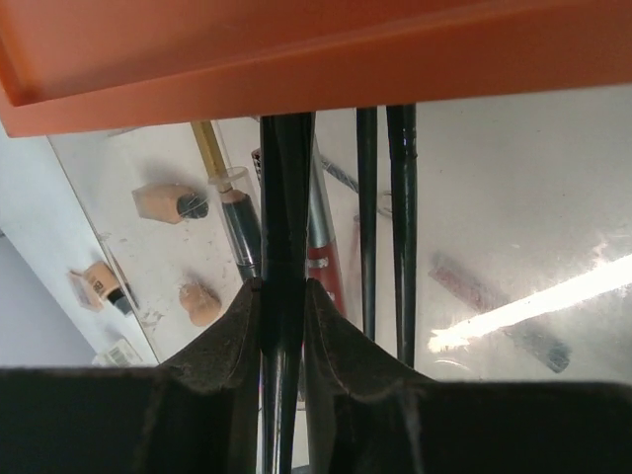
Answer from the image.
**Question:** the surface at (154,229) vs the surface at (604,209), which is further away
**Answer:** surface at (154,229)

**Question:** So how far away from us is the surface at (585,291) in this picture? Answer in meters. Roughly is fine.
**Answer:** 0.27

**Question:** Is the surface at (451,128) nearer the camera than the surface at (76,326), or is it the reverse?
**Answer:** surface at (451,128)

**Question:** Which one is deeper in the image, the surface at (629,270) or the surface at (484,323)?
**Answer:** surface at (484,323)

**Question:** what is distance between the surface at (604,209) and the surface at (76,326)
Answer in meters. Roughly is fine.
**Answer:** 0.93

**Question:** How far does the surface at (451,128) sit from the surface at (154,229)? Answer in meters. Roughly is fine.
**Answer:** 0.38

